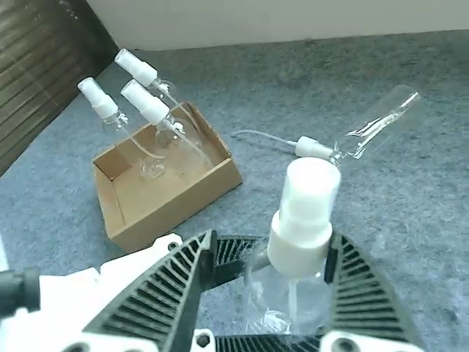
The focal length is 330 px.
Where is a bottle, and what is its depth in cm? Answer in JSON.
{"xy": [141, 157], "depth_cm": 42.3}
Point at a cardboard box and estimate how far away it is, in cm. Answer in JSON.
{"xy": [135, 199], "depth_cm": 42.1}
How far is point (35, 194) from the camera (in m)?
0.512
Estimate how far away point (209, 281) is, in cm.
12.0
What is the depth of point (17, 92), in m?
0.618
